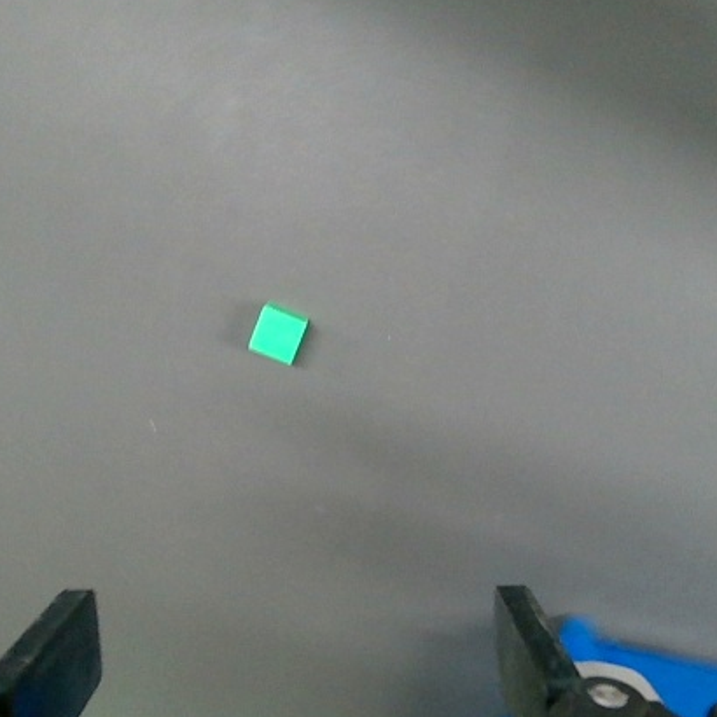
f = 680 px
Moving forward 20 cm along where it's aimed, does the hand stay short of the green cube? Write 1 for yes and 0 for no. 1
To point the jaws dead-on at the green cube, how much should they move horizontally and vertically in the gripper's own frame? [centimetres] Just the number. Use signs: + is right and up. -4.0, 6.3
